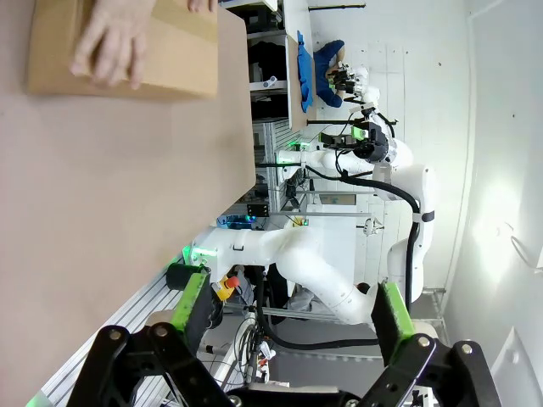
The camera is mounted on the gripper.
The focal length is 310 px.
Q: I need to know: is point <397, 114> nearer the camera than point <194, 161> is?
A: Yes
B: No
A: B: No
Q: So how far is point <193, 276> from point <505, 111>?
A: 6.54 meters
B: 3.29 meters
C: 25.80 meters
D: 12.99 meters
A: B: 3.29 meters
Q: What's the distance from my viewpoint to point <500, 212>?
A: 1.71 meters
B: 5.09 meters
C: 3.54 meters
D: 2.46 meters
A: D: 2.46 meters
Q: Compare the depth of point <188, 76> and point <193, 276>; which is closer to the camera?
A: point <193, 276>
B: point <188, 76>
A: A: point <193, 276>
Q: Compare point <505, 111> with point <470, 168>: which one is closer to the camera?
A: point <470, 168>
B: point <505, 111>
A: B: point <505, 111>
